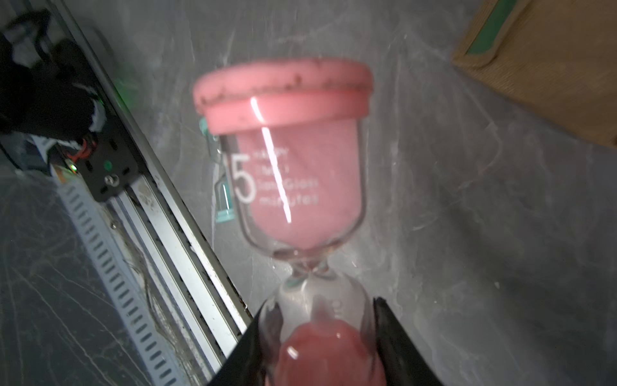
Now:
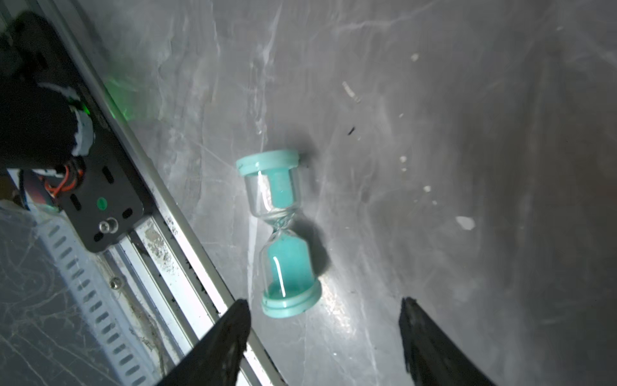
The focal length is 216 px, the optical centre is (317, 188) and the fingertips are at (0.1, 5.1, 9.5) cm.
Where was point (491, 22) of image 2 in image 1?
[365, 34]
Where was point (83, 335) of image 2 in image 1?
[86, 268]
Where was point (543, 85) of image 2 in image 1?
[399, 71]
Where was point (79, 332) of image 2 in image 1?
[84, 266]
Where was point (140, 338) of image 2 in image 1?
[130, 265]
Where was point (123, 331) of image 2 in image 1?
[117, 262]
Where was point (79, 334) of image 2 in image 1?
[84, 268]
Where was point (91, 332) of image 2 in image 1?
[93, 265]
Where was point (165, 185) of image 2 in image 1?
[154, 152]
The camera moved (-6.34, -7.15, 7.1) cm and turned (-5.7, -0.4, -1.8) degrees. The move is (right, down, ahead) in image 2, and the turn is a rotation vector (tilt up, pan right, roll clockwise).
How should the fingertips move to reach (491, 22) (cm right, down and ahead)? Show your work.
Same point in image 1: (365, 34)
Lens distortion: small
Corrected for the turn = (365, 34) rotated by (5.7, 0.4, 1.8) degrees = (376, 0)
Shift in x = 376 - 491 = -115 px
Pixels from centre = 376 - 317 = 59 px
Depth = (focal length * move right - pixels from centre * move ahead) / shift = (216 * (-6.34) - 59 * 7.1) / (-115) = (-1369.44 - 418.9) / (-115) = -1788.34 / (-115) = 15.6 cm
Right of the camera ≈ 12.6 cm
Down from the camera ≈ -11.2 cm
From the fingertips = (right, down, depth) - fingertips = (12.6, -11.2, 15.6) - (0.1, 5.1, 9.5) = (12.5, -16.3, 6.1) cm
Is that point where the fingertips would close? no
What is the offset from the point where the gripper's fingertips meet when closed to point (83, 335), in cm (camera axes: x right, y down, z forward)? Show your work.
Same point in image 1: (86, 268)
Lens distortion: small
Corrected for the turn = (86, 268) rotated by (5.7, 0.4, 1.8) degrees = (94, 237)
Shift in y = 237 - 335 = -98 px
Pixels from centre = 237 - 188 = 49 px
Depth = (focal length * move down - pixels from centre * move ahead) / shift = (216 * (-7.15) - 49 * 7.1) / (-98) = (-1544.4 - 347.9) / (-98) = -1892.3 / (-98) = 19.3 cm
Right of the camera ≈ -21.0 cm
Down from the camera ≈ 12.3 cm
From the fingertips = (right, down, depth) - fingertips = (-21.0, 12.3, 19.3) - (0.1, 5.1, 9.5) = (-21.1, 7.2, 9.8) cm
Is that point where the fingertips would close? no
